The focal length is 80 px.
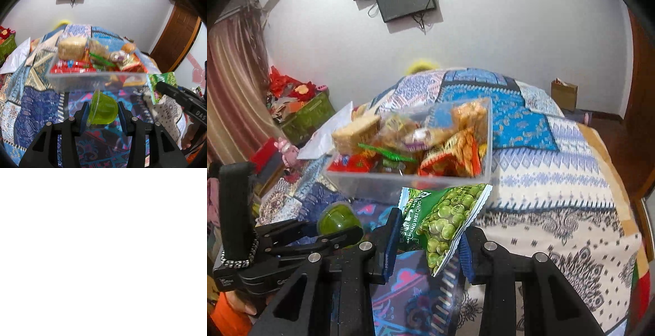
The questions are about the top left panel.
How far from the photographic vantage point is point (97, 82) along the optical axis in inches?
6.52

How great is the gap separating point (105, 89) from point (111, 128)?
94 millimetres

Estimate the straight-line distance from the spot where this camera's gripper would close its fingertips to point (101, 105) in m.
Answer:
0.042

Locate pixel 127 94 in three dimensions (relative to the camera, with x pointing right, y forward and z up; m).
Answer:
(0.066, 0.207, -0.029)

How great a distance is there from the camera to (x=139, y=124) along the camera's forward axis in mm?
67

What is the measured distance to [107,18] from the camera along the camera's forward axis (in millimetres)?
977

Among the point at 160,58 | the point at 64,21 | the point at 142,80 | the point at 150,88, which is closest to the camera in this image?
the point at 150,88

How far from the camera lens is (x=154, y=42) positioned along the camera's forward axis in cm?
158.5

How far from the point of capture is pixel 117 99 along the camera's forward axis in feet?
0.628

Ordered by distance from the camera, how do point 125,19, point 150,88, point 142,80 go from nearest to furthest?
1. point 150,88
2. point 142,80
3. point 125,19

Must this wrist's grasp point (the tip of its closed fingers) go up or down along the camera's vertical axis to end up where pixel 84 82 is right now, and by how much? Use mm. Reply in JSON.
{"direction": "up", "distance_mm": 37}

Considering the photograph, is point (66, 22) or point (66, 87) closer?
point (66, 87)

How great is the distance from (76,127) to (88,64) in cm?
12.3

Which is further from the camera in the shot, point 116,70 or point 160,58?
point 160,58

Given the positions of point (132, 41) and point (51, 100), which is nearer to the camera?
point (51, 100)

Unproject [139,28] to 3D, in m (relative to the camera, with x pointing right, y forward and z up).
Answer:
(0.748, 1.235, 1.144)

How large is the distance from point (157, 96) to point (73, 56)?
17.4 centimetres

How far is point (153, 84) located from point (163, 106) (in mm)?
135

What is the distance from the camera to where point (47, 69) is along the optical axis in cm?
22.2

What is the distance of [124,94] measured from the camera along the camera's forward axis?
0.203 m

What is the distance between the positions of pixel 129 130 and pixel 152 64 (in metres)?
0.436

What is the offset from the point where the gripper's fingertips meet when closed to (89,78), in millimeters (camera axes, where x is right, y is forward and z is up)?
(-27, 21, 43)

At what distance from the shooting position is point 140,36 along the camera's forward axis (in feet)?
4.635

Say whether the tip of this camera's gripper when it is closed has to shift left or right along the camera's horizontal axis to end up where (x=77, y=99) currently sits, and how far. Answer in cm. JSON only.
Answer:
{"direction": "left", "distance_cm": 5.8}

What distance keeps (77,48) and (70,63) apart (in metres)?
0.033

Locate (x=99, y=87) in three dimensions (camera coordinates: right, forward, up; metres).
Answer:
(-0.011, 0.185, -0.009)

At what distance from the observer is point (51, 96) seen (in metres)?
0.168
